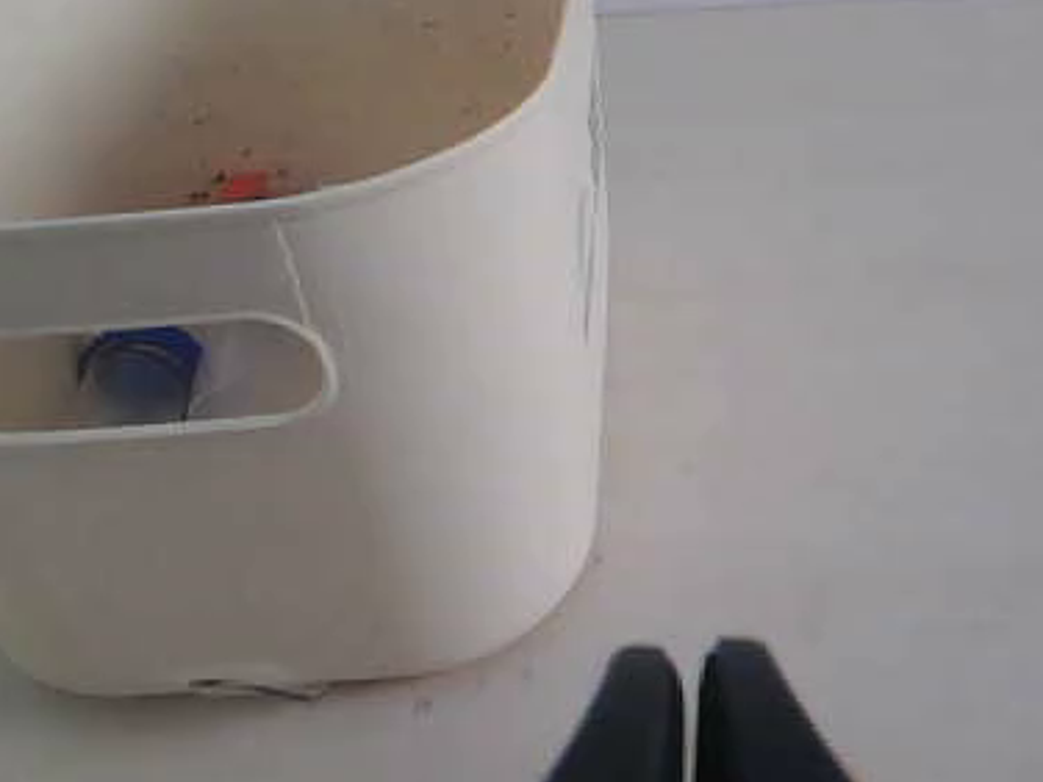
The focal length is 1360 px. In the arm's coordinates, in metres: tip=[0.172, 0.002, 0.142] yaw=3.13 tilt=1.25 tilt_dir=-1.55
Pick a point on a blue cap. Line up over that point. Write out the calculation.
Blue cap: at (140, 361)
Where the gripper would land: below the picture
Offset right in the picture ~ -0.182 m
Offset up in the picture ~ 0.258 m
Picture right, in the arm's axes = (cos(yaw), sin(yaw)) = (cos(3.13), sin(3.13)) = (-1.000, 0.012)
Picture up, in the arm's axes = (-sin(yaw), cos(yaw)) = (-0.012, -1.000)
Move = offset right * picture right + offset up * picture up = -0.182 * (-1.000, 0.012) + 0.258 * (-0.012, -1.000) = (0.179, -0.260) m
New position = tip + move = (0.172, 0.002) + (0.179, -0.260) = (0.351, -0.258) m
Distance to move = sqrt(0.179**2 + (-0.260)**2) = 0.316 m
Lined up before moving (within 0.02 m)? 0.316 >= 0.02, so no
